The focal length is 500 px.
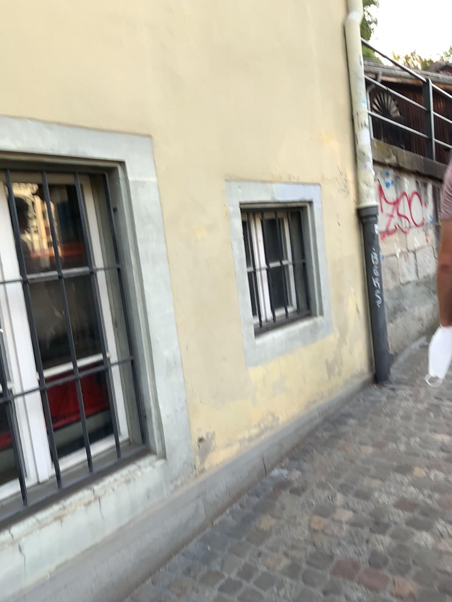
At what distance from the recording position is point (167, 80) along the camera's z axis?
2.36 meters

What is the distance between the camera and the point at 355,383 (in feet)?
12.3

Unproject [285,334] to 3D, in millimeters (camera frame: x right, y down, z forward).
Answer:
(358, 214, 3115)

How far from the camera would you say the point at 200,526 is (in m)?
2.42

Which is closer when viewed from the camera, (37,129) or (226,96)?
(37,129)

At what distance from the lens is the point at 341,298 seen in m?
3.65

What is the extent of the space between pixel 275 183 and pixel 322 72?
41.0 inches

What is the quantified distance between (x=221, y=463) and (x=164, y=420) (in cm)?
47

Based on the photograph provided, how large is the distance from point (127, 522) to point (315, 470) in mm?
1150

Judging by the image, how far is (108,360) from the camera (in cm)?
221

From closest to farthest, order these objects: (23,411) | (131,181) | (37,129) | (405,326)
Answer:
(37,129)
(23,411)
(131,181)
(405,326)

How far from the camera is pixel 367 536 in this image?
2.22m

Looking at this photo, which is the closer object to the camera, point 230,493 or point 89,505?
point 89,505

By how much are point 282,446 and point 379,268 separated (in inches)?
66.9

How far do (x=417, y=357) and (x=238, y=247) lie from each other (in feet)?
8.43

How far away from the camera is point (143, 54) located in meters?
2.25

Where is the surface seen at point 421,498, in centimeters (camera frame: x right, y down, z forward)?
(93, 96, 242)

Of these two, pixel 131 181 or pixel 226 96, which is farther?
pixel 226 96

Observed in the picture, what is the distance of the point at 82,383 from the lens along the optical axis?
2.44m

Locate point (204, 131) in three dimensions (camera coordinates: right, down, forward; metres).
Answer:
(-0.11, -0.85, 2.56)

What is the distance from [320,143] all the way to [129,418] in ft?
7.36

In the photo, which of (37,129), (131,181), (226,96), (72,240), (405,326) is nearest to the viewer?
(37,129)

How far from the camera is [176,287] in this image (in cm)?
238
